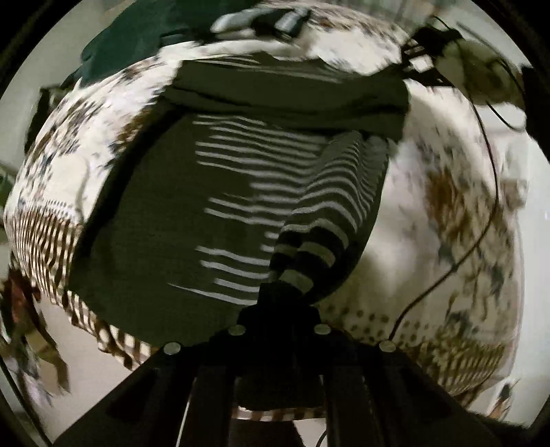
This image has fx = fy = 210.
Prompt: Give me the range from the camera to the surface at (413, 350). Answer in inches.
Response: 8.0 inches

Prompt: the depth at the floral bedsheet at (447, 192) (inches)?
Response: 10.9 inches

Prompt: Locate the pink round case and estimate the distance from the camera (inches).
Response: Not in view

